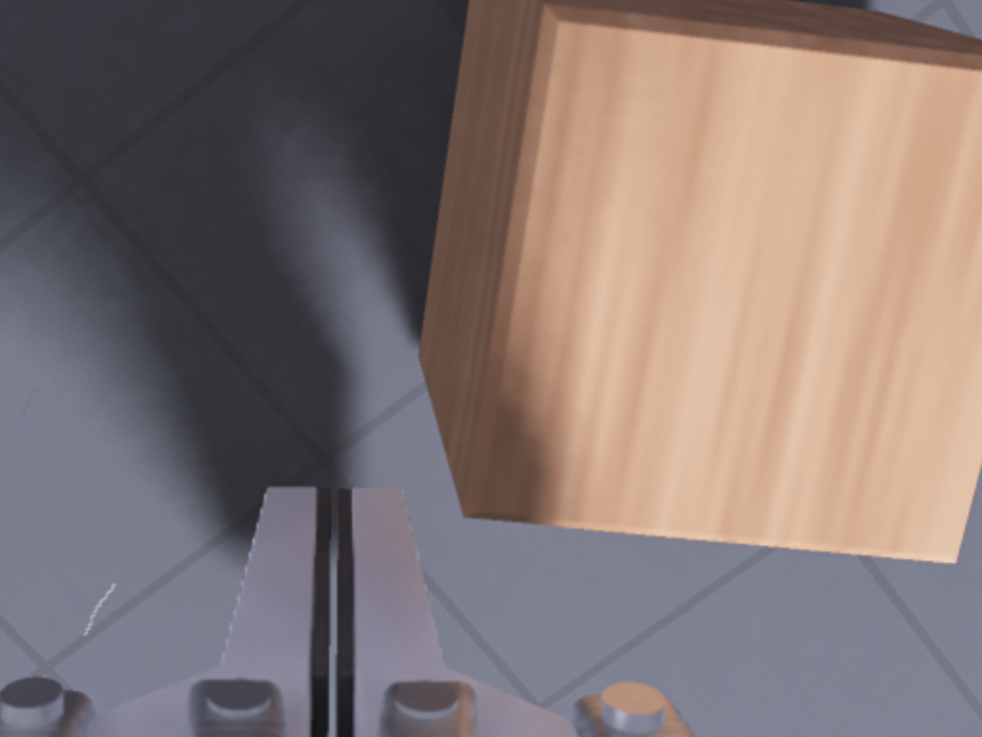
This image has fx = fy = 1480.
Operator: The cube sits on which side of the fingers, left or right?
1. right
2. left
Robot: 1. right
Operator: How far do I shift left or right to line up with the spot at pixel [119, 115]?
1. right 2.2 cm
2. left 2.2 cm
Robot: 2. left 2.2 cm
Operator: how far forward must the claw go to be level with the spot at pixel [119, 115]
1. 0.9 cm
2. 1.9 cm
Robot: 1. 0.9 cm
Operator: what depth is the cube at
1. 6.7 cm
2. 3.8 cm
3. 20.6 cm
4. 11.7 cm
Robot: 4. 11.7 cm
